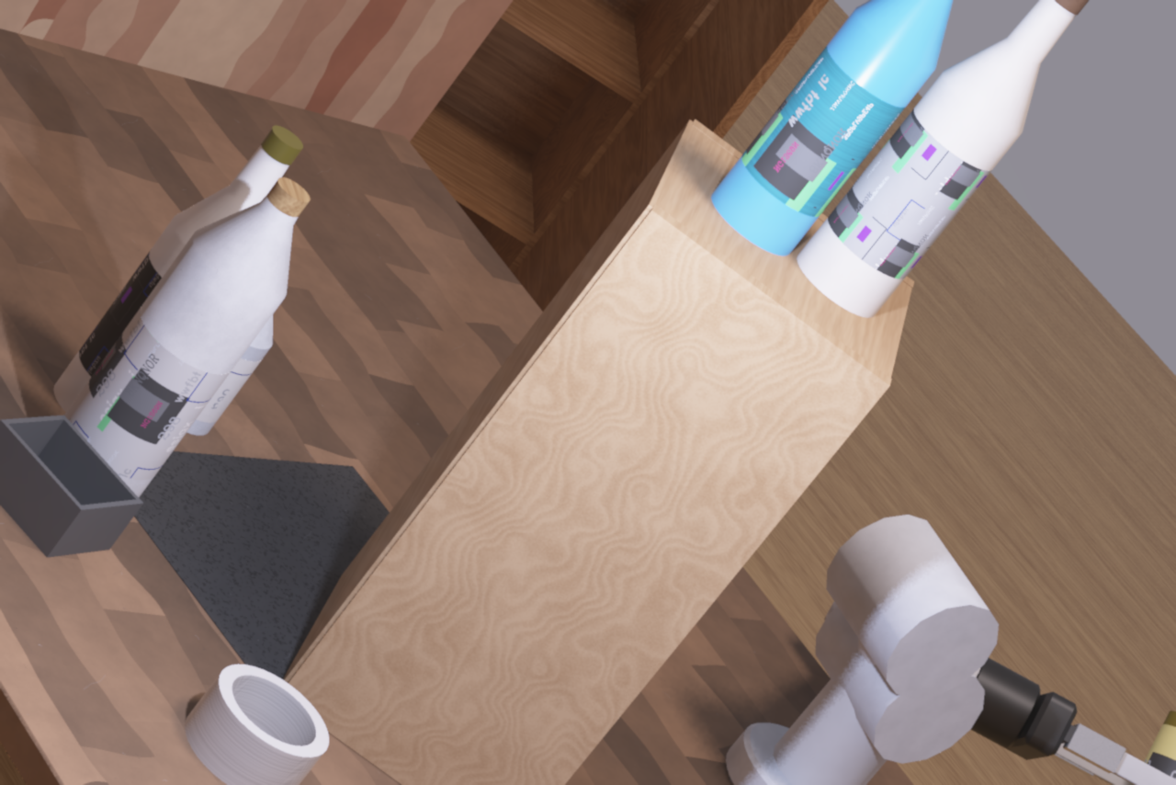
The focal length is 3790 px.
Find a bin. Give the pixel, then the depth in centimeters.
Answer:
[61,487], 294.0 centimeters

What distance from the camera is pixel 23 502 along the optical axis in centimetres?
295.8

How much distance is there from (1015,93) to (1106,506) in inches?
165.26

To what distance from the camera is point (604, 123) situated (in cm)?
479.8

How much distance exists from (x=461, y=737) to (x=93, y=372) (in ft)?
1.48

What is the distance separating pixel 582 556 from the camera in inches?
114.97

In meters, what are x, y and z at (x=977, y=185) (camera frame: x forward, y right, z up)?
(2.888, 0.296, 0.158)

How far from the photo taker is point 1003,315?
7523mm

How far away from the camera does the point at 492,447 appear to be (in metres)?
2.90

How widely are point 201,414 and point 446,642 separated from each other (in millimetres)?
411

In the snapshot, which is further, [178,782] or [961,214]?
[961,214]

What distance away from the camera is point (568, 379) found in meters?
2.87

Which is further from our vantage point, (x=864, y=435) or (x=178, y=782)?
(x=864, y=435)

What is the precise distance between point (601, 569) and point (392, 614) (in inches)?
6.75

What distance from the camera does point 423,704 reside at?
117.44 inches

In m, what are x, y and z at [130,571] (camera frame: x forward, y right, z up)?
(3.014, -0.363, -0.142)

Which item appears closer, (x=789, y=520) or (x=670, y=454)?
(x=670, y=454)

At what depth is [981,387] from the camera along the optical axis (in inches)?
278.78
